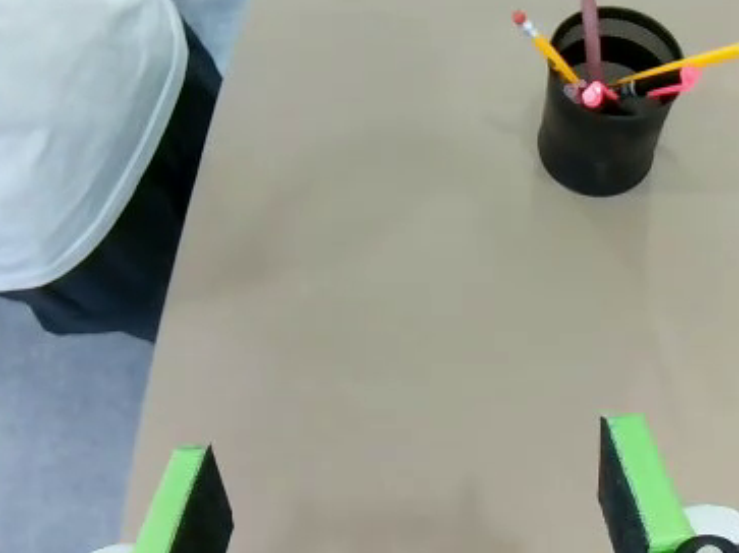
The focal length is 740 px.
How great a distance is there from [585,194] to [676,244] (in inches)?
2.81

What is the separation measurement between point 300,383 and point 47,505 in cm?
123.9

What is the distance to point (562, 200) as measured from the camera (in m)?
0.485

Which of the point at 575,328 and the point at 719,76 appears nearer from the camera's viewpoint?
the point at 575,328

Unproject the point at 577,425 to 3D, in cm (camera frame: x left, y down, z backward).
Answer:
(-12.6, 9.2, -43.2)

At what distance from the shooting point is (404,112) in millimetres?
527

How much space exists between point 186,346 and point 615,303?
0.285 meters

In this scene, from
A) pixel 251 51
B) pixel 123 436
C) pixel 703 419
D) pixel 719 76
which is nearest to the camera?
pixel 703 419

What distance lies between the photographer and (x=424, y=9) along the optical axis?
0.559 metres

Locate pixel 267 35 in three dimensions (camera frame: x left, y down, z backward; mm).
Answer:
(83, -194, -571)

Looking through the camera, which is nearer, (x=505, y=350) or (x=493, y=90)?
(x=505, y=350)

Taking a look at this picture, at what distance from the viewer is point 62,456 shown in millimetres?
1468

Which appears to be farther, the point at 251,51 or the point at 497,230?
the point at 251,51

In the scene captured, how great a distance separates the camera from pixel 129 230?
0.688m

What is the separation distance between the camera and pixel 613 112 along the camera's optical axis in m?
0.401

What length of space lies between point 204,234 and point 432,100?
191 mm

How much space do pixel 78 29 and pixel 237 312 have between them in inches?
10.28

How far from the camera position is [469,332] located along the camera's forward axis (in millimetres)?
464

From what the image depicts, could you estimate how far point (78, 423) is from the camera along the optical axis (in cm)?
148.9

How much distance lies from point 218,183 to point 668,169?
322 mm

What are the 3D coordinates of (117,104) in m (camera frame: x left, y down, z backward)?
(0.216, -0.144, -0.593)

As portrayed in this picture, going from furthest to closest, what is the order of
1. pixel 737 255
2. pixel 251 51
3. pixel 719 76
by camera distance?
pixel 251 51 → pixel 719 76 → pixel 737 255

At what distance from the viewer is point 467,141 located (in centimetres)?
51.1
